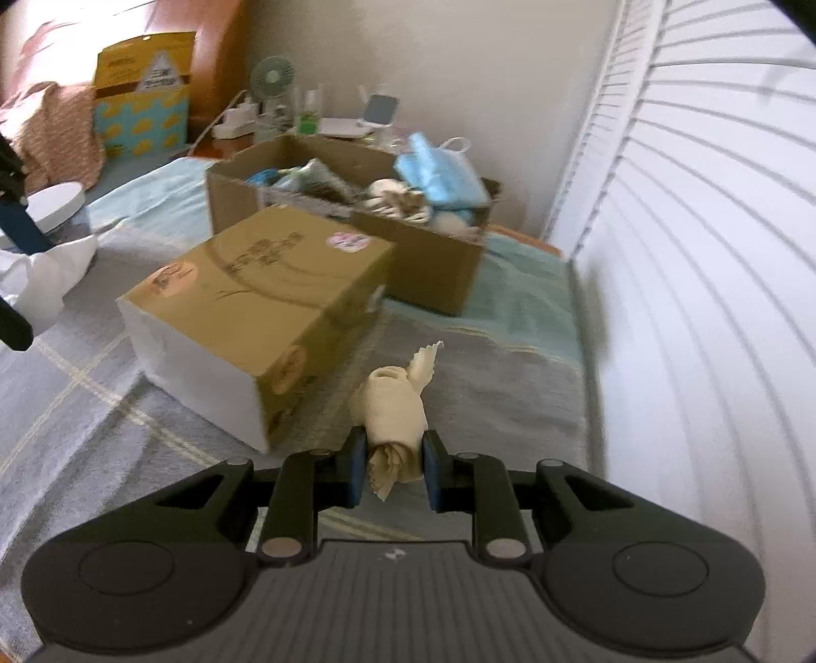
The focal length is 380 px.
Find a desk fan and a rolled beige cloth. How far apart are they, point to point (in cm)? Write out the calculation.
Desk fan: pixel (273, 82), depth ≈ 63.6 cm
Rolled beige cloth: pixel (396, 408), depth ≈ 14.4 cm
Offset across the image ≈ 65.3 cm
Depth offset = 63.6 - 14.4 = 49.2 cm
Distance = √(offset across the image² + depth offset²) = √(65.3² + 49.2²) = 81.8 cm
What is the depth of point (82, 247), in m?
0.16
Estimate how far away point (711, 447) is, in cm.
12.0
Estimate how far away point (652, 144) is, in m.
0.25
